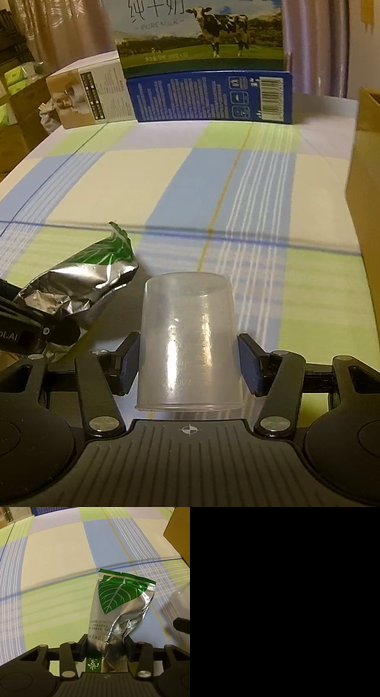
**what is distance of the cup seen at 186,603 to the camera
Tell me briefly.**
Maybe 5.4in.

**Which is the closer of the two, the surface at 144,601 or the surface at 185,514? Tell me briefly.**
Should be the surface at 144,601.

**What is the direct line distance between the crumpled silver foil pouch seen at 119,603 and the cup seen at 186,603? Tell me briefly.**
Approximately 3.6in.

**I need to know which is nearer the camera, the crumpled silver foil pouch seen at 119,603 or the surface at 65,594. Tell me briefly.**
The nearer one is the crumpled silver foil pouch seen at 119,603.

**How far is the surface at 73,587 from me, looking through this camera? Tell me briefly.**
That's 8.4in.

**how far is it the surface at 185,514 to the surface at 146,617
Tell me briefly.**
They're about 9.7in apart.

